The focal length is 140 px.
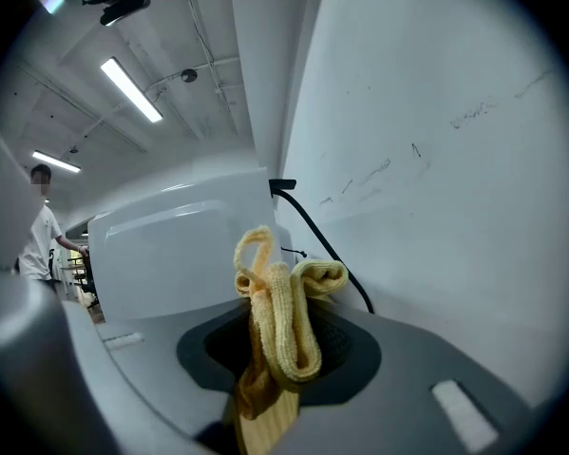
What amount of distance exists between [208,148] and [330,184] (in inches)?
129.60

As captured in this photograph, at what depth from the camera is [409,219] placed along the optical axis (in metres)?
0.119

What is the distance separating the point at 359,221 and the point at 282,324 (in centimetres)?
19.4

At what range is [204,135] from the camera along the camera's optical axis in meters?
2.567

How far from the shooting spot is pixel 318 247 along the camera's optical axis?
1.388ft

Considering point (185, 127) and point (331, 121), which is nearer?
point (331, 121)

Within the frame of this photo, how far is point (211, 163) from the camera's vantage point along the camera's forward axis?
2.602 metres

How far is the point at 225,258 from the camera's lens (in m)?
0.124

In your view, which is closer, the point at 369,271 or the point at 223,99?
the point at 369,271

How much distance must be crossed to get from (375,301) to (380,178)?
0.172m

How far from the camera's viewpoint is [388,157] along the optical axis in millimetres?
131

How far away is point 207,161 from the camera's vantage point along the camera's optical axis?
2.600 meters

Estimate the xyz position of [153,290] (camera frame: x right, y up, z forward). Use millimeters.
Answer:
(-140, -67, 114)

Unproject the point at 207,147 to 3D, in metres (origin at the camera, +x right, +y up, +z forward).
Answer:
(-1.633, 1.707, 2.619)

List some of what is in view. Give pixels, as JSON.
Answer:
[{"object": "black power cord", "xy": [330, 248]}]

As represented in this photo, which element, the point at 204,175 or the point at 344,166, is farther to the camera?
the point at 204,175

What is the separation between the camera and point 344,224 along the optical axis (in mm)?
258

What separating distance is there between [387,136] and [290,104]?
0.519m
